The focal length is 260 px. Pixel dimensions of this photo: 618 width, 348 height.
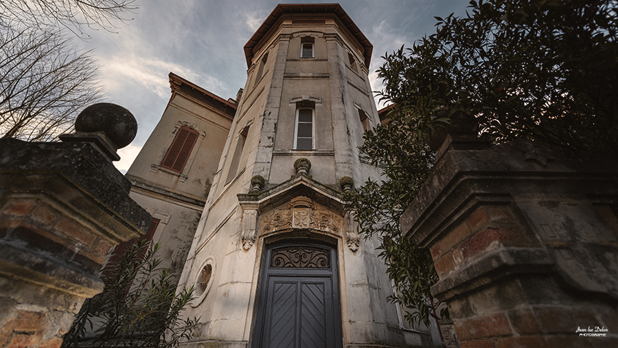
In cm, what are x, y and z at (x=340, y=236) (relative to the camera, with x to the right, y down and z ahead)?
(64, 126, 534)

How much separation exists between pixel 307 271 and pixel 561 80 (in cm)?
457

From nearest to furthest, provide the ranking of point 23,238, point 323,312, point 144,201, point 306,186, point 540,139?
point 23,238 < point 540,139 < point 323,312 < point 306,186 < point 144,201

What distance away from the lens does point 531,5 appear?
4.85 ft

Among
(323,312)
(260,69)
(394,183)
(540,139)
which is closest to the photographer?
(540,139)

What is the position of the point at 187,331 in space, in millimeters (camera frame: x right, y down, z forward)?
(-2300, 2961, 4953)

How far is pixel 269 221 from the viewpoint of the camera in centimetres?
560

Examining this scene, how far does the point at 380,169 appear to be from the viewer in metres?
7.48

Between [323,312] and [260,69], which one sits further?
[260,69]

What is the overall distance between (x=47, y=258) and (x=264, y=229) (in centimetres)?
412

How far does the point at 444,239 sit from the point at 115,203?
2.27m

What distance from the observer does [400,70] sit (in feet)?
8.75

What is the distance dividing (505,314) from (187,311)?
5943mm

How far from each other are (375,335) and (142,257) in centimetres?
372

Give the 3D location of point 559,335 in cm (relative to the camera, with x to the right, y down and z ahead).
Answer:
(106, 68, 111)

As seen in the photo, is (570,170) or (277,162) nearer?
(570,170)

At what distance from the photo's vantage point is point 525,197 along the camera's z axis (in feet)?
4.84

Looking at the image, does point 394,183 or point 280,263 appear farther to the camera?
point 280,263

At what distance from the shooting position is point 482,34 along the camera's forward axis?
229cm

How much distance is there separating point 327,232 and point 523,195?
4.14m

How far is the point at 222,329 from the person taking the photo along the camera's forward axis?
14.1ft

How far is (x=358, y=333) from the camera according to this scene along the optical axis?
4.21m

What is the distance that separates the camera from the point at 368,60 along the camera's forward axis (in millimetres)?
13672
